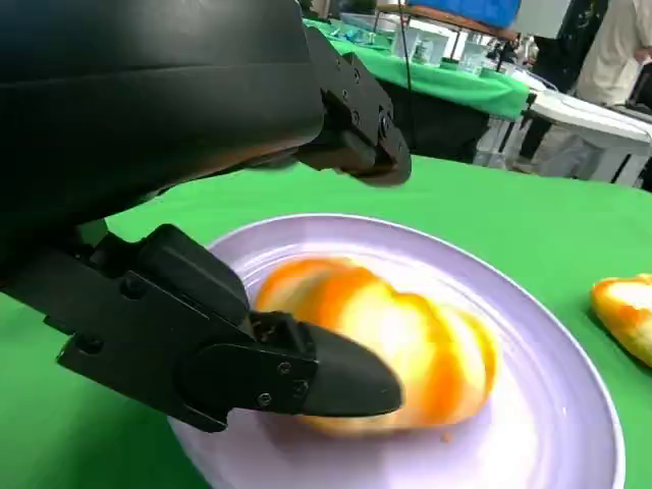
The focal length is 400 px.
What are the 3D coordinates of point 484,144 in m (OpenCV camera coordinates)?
(0.336, -0.225, 0.880)

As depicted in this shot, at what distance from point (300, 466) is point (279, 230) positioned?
0.438 ft

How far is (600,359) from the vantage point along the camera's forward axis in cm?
23.5

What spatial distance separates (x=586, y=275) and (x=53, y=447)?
0.364 metres

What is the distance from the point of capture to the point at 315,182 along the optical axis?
390 mm

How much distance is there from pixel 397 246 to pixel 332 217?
4.6 cm

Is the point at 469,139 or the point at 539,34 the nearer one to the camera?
the point at 469,139

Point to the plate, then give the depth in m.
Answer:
[550, 336], 0.208 m

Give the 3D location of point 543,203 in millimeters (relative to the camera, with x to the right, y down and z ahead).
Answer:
(254, -52, 479)

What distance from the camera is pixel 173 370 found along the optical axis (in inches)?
3.37

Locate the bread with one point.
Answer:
[408,346]

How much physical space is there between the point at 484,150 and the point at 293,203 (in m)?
0.684

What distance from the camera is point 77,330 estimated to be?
3.02 inches

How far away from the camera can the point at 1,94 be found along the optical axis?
0.167ft

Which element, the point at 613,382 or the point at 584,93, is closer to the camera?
the point at 613,382

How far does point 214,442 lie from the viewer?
0.136 metres

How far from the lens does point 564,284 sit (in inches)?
12.10

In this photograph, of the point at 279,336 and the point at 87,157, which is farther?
the point at 279,336

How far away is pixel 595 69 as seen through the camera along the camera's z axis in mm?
2323
